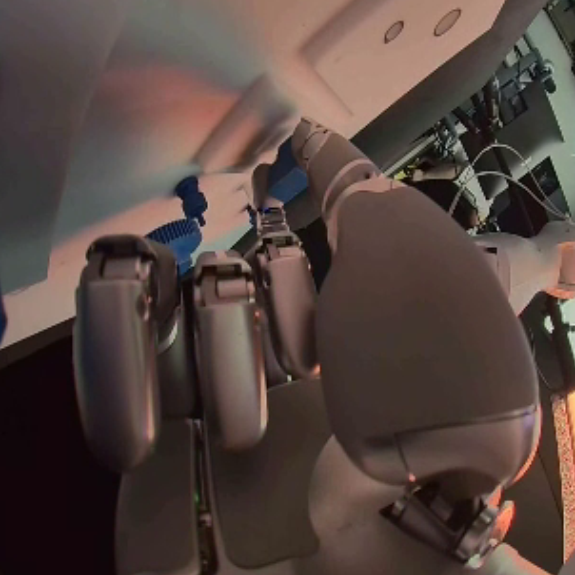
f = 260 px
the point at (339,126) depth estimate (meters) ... 0.17
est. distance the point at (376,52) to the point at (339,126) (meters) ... 0.07
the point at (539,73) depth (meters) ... 0.63
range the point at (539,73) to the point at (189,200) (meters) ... 1.54
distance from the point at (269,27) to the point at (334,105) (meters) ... 0.09
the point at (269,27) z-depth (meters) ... 0.07
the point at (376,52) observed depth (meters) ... 0.10
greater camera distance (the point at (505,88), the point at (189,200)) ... point at (505,88)
